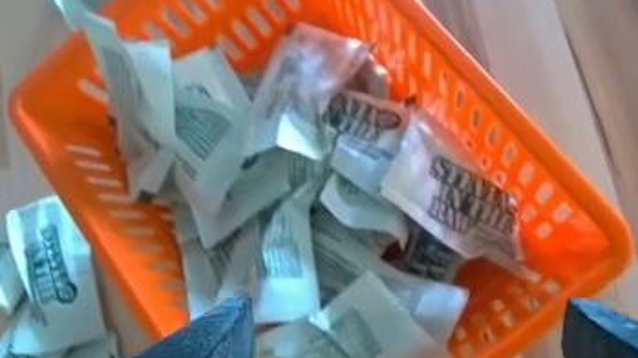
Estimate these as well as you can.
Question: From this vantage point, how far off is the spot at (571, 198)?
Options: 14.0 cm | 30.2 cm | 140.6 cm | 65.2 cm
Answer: 14.0 cm

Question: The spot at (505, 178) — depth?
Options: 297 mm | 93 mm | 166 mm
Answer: 166 mm

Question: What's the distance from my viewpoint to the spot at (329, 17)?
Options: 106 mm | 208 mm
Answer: 208 mm

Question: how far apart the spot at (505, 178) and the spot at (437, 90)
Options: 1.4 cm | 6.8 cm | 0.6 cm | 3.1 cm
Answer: 3.1 cm

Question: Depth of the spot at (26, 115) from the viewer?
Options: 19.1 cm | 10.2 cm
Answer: 19.1 cm

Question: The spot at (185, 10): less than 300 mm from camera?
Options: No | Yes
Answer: Yes

